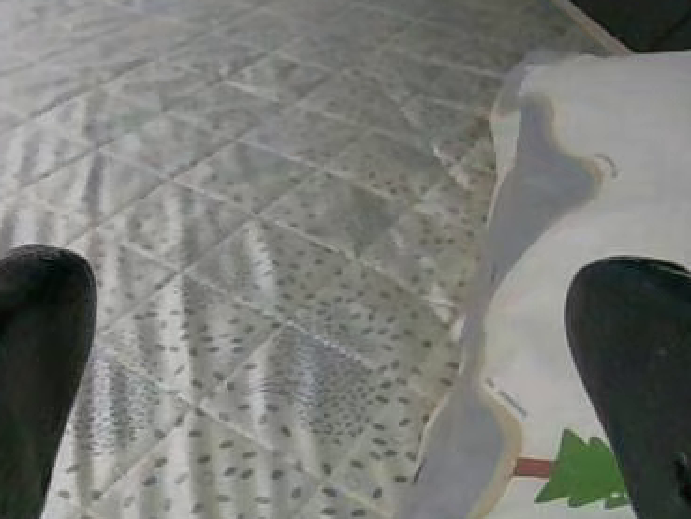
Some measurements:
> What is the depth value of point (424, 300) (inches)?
23.1 inches
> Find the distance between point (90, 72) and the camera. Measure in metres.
0.823 metres
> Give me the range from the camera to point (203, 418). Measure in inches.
19.2 inches
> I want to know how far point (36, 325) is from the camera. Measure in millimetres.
81 millimetres
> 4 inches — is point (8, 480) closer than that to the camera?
Yes
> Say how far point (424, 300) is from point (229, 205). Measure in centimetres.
19.2 centimetres
